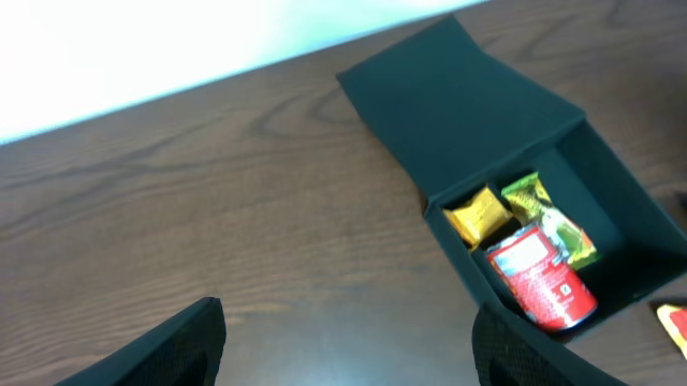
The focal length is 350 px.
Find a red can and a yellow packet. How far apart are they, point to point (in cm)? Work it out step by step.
Red can: pixel (554, 298), depth ≈ 34.7 cm
Yellow packet: pixel (478, 218), depth ≈ 41.3 cm
Difference across the image ≈ 9.3 cm
Depth difference = 41.3 − 34.7 = 6.6 cm
Distance = √(difference across the image² + depth difference²) = √(9.3² + 6.6²) = 11.4 cm
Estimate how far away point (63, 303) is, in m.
0.472
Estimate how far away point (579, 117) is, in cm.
38.2
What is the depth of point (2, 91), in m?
0.494
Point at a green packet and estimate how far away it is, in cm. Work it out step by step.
Location: (526, 194)
Opposite edges: (515, 181), (582, 265)
Apparent size = √((582 − 515)² + (265 − 181)²) = 107 px
Real size ≈ 12.4 cm
Distance from the camera = focal length × real size ÷ apparent size = 350 × 12.4 ÷ 107 = 40.6 cm
